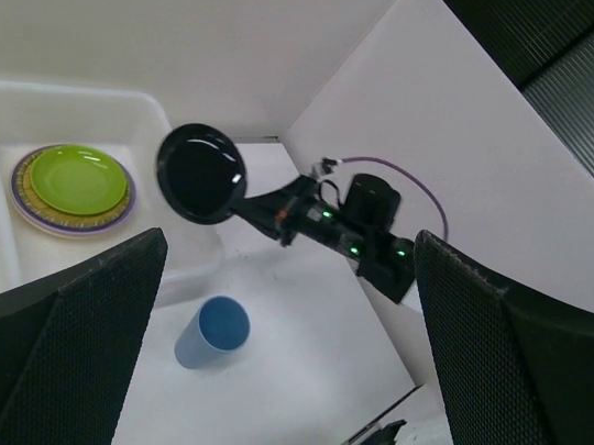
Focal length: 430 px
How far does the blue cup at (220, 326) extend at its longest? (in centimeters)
roughly 13.4 centimeters
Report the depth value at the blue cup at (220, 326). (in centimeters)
roughly 70.0 centimeters
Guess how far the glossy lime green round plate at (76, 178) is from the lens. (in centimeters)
roughly 75.8 centimeters
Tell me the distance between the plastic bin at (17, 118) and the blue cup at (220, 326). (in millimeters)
roughly 489 millimeters
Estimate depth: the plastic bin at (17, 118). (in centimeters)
roughly 72.0 centimeters
